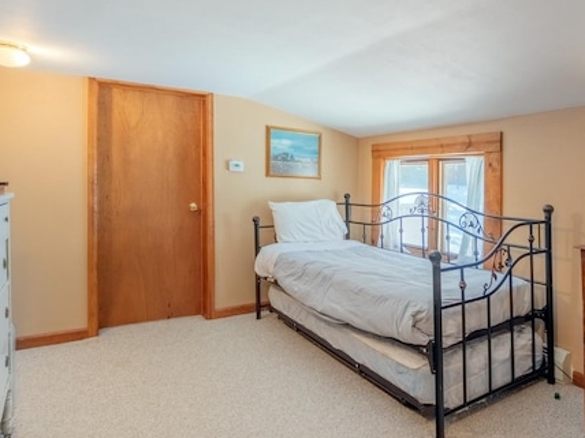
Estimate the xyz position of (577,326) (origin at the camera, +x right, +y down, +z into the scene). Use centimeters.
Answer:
(172, 65, 228)

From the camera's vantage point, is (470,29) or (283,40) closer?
(470,29)

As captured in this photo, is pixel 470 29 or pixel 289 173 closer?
pixel 470 29

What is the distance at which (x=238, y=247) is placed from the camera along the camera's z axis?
3896mm

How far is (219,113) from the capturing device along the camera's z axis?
12.3 feet

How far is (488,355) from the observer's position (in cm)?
207

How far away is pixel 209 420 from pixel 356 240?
2.36m

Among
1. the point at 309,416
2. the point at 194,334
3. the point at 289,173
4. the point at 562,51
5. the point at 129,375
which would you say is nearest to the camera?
the point at 562,51

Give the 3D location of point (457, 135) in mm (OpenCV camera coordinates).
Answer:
(1303, -659, 3089)

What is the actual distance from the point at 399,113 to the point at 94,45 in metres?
2.13

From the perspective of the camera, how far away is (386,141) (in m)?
3.94

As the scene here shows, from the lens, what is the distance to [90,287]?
11.2 feet

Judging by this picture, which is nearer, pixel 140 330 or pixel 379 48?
pixel 379 48

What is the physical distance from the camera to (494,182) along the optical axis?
279 centimetres

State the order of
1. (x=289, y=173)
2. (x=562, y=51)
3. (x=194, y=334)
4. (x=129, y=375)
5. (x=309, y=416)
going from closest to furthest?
1. (x=562, y=51)
2. (x=309, y=416)
3. (x=129, y=375)
4. (x=194, y=334)
5. (x=289, y=173)

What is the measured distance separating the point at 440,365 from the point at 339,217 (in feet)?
7.47

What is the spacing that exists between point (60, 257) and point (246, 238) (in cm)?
145

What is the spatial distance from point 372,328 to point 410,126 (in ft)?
6.46

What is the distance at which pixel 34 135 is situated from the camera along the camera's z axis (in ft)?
10.6

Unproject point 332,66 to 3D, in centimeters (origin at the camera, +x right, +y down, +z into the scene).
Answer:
(27, -100, 266)

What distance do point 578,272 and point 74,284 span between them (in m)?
3.56

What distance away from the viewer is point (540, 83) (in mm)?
2121

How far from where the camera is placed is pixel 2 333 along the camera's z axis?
1898 mm
